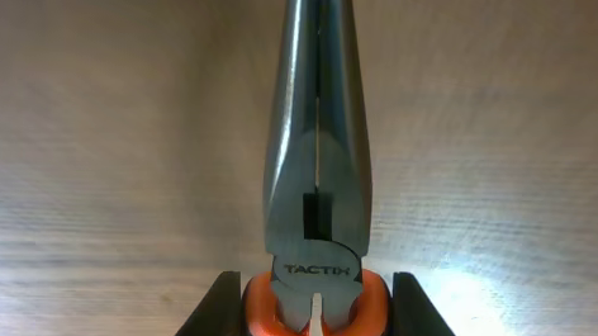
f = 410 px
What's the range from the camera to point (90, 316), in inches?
about 8.1 in
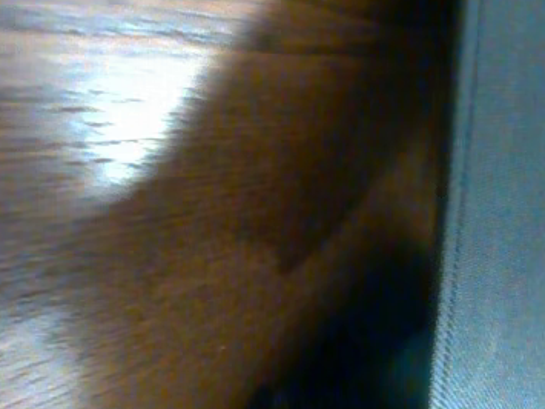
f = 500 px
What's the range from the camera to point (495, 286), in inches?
about 3.9 in
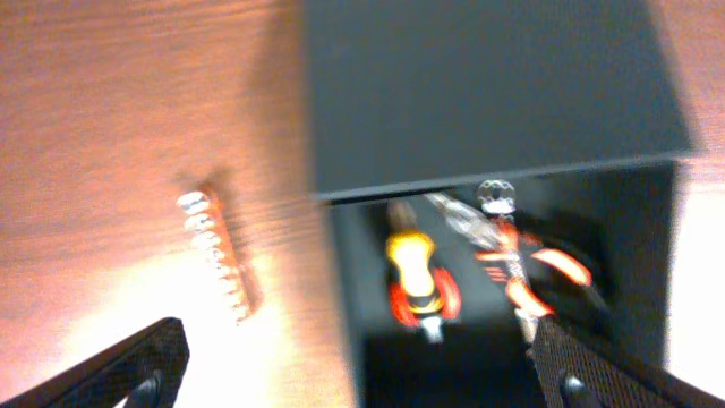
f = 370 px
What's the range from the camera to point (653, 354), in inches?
about 9.0 in
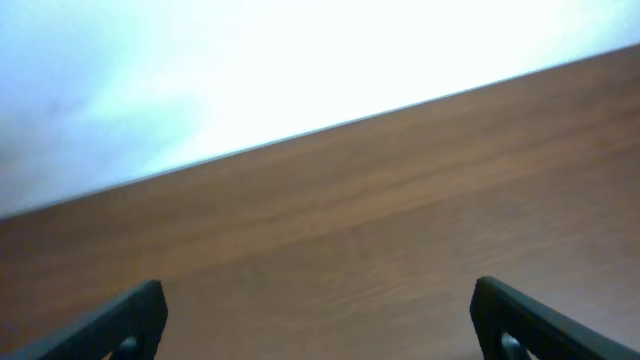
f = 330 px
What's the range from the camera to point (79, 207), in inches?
about 18.4 in
